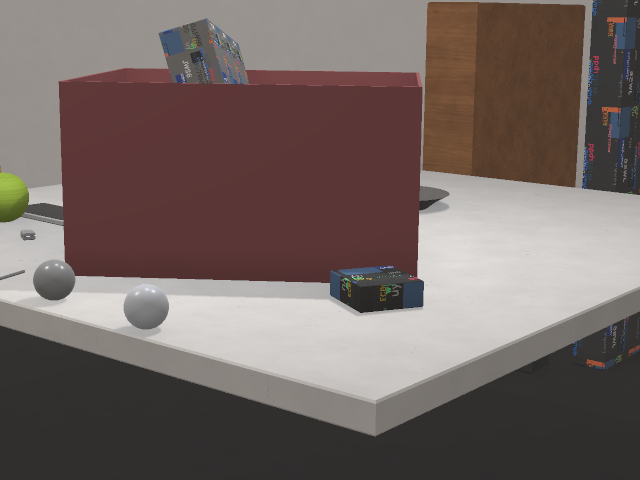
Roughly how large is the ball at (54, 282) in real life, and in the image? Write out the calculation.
True size ~ 4.2 cm
Opposite edges: (54, 259), (54, 300)
Size in the image = 300 - 259 = 41 px
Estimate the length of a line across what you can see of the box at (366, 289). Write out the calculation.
True size ~ 10.2 cm
Opposite edges: (330, 293), (423, 285)
Size in the image = sqrt((423 - 330)**2 + (293 - 285)**2) = 93 px
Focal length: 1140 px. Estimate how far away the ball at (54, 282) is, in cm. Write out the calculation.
Distance from the camera = focal length * true size / size in the image = 1140 * 4.2 / 41 = 116.8 cm
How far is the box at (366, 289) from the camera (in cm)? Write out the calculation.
Distance from the camera = focal length * true size / size in the image = 1140 * 10.2 / 93 = 125.0 cm
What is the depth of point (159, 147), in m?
1.260
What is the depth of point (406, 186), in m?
1.248
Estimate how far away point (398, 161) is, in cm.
124.4
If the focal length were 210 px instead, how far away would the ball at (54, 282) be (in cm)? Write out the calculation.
Distance from the camera = focal length * true size / size in the image = 210 * 4.2 / 41 = 21.5 cm
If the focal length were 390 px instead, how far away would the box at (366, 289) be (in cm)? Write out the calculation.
Distance from the camera = focal length * true size / size in the image = 390 * 10.2 / 93 = 42.8 cm
